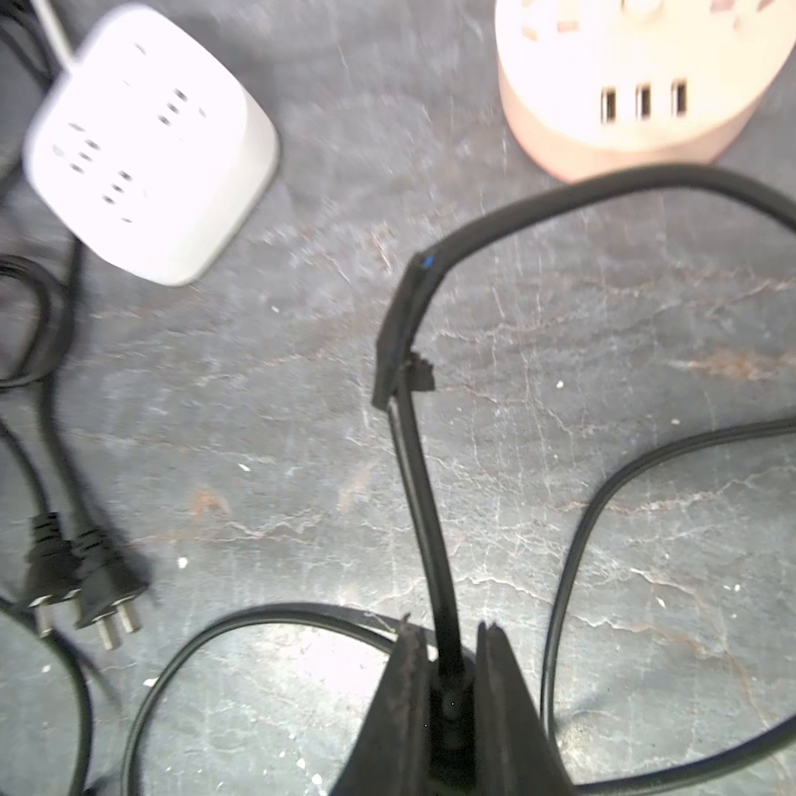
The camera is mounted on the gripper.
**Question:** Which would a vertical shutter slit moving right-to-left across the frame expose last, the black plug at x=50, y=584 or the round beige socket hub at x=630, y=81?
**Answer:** The black plug.

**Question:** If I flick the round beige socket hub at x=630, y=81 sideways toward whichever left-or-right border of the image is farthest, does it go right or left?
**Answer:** Left.

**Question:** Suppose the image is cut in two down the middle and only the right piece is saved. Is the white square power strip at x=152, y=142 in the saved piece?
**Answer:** No.

